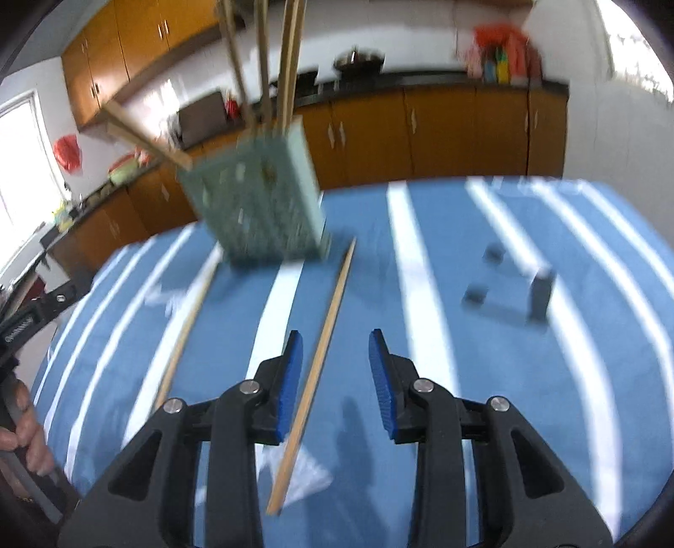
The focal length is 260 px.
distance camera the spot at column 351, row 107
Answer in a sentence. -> From the viewpoint of this photo, the spot at column 351, row 107 is 110.0 centimeters away.
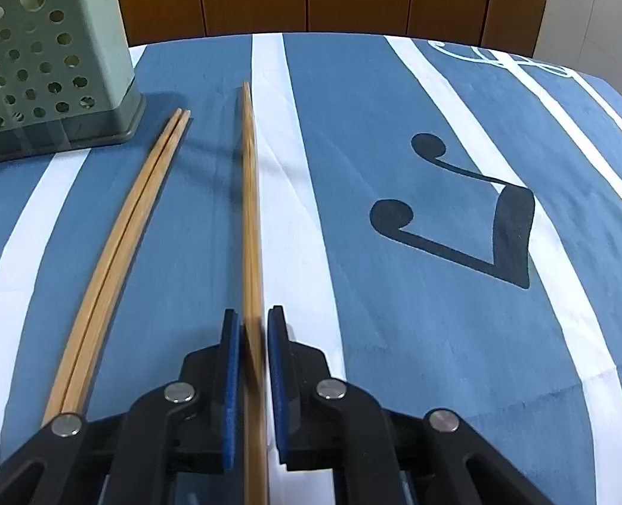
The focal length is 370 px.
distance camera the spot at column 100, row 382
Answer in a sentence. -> From the viewpoint of this photo, the spot at column 100, row 382 is 11.1 centimeters away.
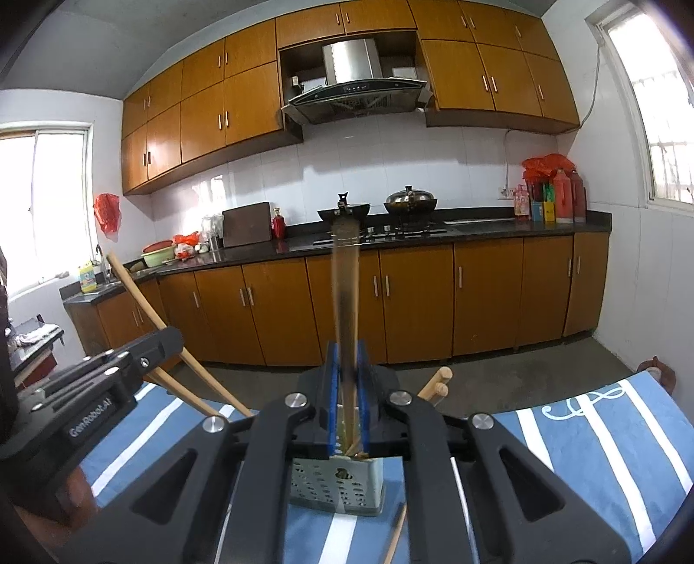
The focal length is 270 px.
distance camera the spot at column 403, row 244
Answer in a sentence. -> From the viewpoint of this photo, the spot at column 403, row 244 is 127.1 centimeters away.
